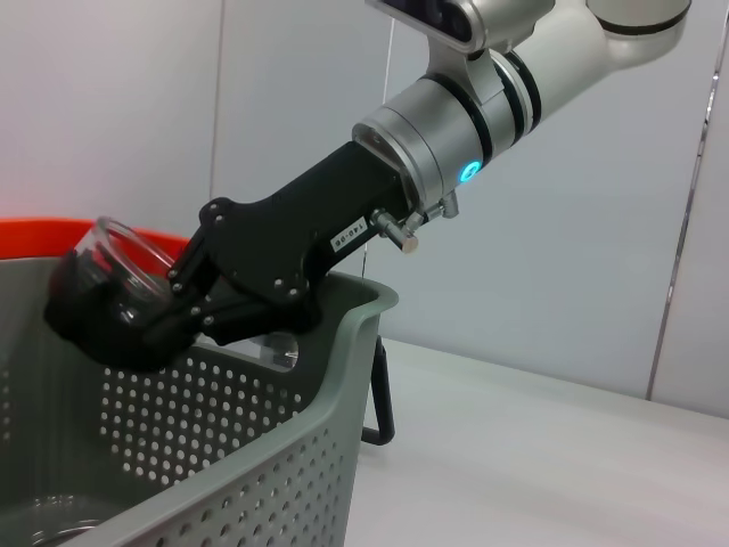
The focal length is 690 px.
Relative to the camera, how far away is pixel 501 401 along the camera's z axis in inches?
29.72

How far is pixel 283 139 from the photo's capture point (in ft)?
2.634

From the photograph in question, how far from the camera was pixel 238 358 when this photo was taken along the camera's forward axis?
41.2 cm

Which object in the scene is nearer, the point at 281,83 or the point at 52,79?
the point at 52,79

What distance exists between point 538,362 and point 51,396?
607 millimetres

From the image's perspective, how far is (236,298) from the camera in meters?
0.343

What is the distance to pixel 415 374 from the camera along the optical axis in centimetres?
81.3

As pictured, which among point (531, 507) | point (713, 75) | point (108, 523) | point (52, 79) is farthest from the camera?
point (713, 75)

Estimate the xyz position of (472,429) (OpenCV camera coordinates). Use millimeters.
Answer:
(112, 147, 675)

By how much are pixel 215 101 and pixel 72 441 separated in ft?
0.959

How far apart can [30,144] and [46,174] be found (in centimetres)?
2.2

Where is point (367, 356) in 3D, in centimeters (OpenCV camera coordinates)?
(0.5, 3.6, 32.0)

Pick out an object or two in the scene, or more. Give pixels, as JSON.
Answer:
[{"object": "cup", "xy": [120, 256]}]

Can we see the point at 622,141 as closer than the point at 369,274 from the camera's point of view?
Yes

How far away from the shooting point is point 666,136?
785mm

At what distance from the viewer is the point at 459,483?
56.1 centimetres

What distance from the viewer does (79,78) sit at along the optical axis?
18.11 inches

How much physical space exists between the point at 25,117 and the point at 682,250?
2.236 ft
